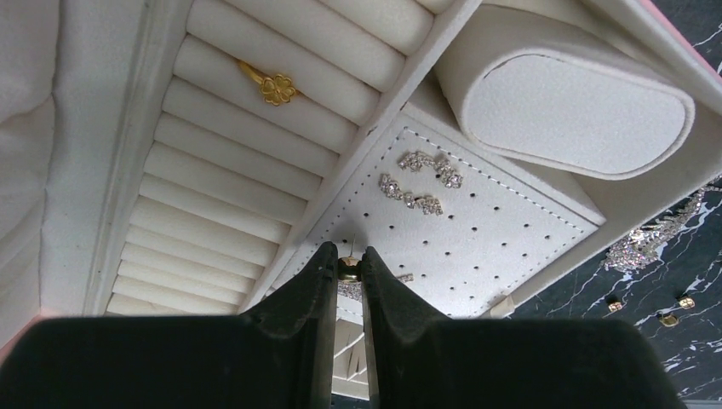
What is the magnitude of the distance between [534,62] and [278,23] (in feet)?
0.226

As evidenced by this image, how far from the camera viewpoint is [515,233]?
14.5cm

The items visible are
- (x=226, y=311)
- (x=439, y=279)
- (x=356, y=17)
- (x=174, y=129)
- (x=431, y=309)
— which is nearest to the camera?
(x=431, y=309)

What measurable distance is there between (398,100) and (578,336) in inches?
3.40

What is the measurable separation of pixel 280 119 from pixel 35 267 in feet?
0.385

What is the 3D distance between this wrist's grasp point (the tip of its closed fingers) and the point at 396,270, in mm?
25

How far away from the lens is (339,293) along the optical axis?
0.167m

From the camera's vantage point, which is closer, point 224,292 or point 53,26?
point 53,26

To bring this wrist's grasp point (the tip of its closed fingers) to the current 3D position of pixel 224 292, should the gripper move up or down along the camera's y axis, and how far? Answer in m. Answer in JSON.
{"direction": "down", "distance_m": 0.023}

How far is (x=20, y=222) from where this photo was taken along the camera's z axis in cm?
10.9

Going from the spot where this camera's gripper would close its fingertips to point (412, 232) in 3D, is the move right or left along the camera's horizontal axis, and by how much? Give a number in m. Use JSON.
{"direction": "right", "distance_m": 0.025}

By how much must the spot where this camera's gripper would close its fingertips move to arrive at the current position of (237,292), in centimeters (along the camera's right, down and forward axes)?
(-5.4, 2.3, 2.7)

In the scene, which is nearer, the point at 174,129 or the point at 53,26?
the point at 53,26

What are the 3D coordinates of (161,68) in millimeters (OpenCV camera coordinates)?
(-54, -39, 102)

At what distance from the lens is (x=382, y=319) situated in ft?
0.242

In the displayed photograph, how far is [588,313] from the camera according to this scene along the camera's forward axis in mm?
334

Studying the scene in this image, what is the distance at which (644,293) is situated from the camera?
31.5 cm

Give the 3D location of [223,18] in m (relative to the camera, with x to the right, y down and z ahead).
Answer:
(-0.036, -0.052, 0.101)

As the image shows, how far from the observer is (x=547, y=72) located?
3.75 inches

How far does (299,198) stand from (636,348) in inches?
4.82

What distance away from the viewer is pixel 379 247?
0.152m

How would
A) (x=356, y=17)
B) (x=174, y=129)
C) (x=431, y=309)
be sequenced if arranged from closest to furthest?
(x=431, y=309) < (x=356, y=17) < (x=174, y=129)

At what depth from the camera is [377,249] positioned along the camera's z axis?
153 mm

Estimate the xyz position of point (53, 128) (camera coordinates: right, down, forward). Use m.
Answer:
(-0.085, -0.022, 0.103)

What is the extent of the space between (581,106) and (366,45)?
63 mm

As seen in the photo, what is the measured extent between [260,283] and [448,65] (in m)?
0.119

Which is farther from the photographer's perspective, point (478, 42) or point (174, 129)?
point (174, 129)
